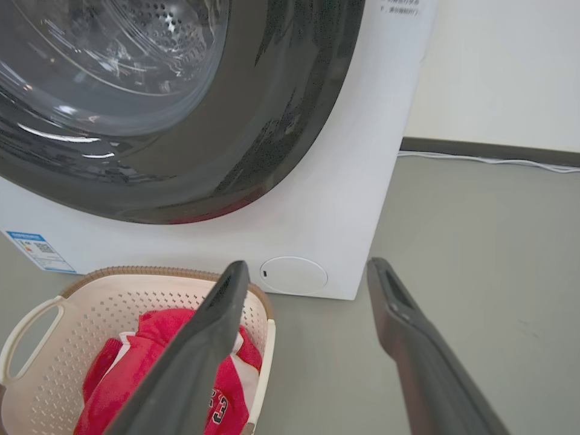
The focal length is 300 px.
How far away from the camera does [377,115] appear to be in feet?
1.006

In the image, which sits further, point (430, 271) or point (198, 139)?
point (430, 271)

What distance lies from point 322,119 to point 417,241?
0.504 meters

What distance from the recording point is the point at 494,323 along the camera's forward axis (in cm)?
52.3

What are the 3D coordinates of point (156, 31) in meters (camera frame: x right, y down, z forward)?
(-0.137, -0.190, 0.320)

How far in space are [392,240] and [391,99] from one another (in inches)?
17.30

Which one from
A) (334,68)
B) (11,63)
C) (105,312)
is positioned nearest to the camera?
(334,68)

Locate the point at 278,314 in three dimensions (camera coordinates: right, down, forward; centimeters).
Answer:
(-2.4, 18.5, 55.5)

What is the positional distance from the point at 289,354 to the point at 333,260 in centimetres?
18.2

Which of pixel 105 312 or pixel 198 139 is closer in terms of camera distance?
pixel 198 139

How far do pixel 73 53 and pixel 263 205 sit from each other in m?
0.271

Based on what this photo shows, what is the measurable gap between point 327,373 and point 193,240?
31.1 centimetres

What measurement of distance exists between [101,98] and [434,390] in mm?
429

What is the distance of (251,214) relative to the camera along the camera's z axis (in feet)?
1.415

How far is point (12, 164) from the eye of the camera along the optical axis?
37.6 cm

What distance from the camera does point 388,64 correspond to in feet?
0.894

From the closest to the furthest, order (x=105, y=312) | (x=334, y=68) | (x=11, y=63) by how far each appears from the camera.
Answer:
1. (x=334, y=68)
2. (x=11, y=63)
3. (x=105, y=312)

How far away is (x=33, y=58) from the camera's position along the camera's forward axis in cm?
34.4

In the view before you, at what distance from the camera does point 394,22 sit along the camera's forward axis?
250 millimetres

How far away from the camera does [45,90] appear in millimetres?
356

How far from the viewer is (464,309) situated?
54.6 cm

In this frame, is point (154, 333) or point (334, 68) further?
point (154, 333)

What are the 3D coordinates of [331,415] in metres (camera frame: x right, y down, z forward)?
(0.062, 0.299, 0.421)
